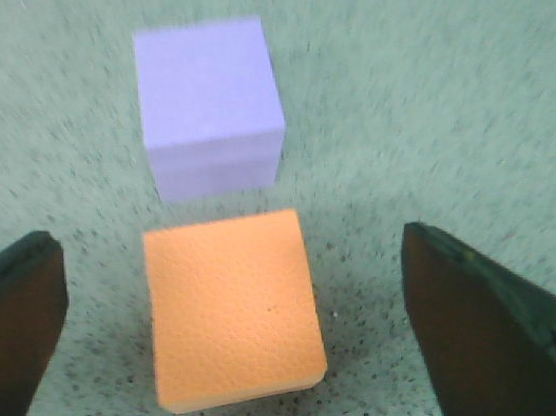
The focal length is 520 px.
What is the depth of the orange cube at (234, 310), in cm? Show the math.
Physical size ≈ 5.7 cm
Endpoints: (152, 324), (315, 298)
Apparent size = √((315 - 152)² + (324 - 298)²) = 165 px
Depth = focal length × physical size / apparent size = 520 × 5.7 / 165 = 18.0 cm
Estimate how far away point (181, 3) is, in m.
0.33
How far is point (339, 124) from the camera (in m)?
0.29
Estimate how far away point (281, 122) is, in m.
0.22
